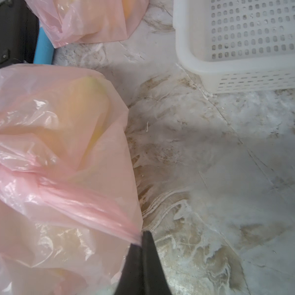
Comparing the point at (x=132, y=229) and the point at (x=272, y=129), the smaller distance from the camera belongs to the point at (x=132, y=229).
The segment joining the point at (x=207, y=22) and the point at (x=209, y=250) has a length of 33.8 cm.
Between the point at (x=207, y=188) and the point at (x=207, y=22), the nearer to the camera turns out to be the point at (x=207, y=188).
The point at (x=209, y=250) appears at a camera distance of 21.7 cm.
The point at (x=152, y=199) lies at roughly 25.0 cm from the camera.
